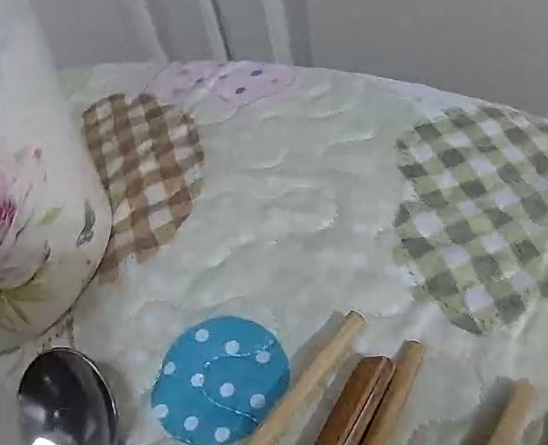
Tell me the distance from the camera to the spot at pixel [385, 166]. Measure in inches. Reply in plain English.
From the lens, the spot at pixel [385, 166] is about 7.0 in away.

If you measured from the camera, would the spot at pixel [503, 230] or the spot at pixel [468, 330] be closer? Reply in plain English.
Of the spot at pixel [503, 230] and the spot at pixel [468, 330], the one in front from the camera's view is the spot at pixel [468, 330].

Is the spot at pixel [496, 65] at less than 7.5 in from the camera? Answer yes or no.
no

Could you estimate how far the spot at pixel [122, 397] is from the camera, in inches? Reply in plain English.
Relative to the camera, the spot at pixel [122, 397] sits at a depth of 5.4 in.

